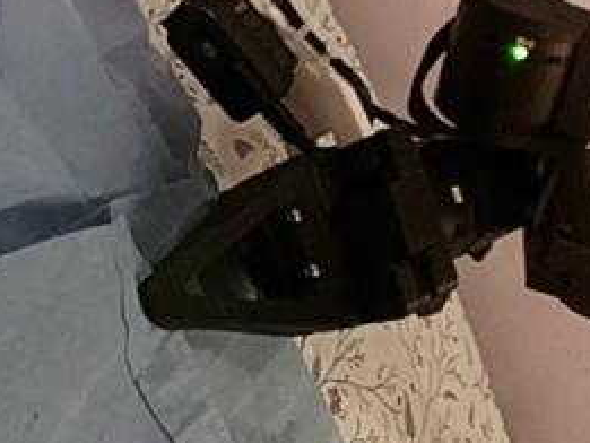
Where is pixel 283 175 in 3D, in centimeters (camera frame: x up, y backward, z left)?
(1.7, -28.1, 0.4)

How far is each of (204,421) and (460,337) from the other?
416mm

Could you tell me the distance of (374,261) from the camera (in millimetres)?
284

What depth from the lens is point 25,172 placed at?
0.237m

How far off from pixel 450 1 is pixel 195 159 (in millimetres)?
414

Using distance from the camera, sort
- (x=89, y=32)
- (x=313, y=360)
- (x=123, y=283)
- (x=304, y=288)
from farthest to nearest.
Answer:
(x=313, y=360)
(x=89, y=32)
(x=304, y=288)
(x=123, y=283)

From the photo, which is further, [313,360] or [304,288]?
[313,360]

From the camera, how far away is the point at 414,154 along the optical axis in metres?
0.279

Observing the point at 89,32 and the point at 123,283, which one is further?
the point at 89,32

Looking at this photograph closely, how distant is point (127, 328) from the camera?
256 mm

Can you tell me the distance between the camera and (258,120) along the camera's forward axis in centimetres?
44.0

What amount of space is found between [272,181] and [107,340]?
0.273 feet

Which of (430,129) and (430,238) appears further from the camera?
(430,129)

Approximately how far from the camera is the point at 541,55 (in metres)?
0.297

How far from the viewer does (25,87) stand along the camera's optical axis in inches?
10.47

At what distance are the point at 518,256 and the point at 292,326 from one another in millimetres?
497

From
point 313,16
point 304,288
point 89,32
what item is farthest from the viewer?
point 313,16

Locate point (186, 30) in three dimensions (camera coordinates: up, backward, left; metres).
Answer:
(0.076, -0.297, 0.041)

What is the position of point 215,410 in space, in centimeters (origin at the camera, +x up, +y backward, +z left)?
(-7.3, -29.2, 3.0)

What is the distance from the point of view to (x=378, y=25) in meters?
0.707

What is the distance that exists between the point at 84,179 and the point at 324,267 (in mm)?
94

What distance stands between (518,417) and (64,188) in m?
0.637

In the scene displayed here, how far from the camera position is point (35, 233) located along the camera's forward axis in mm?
235
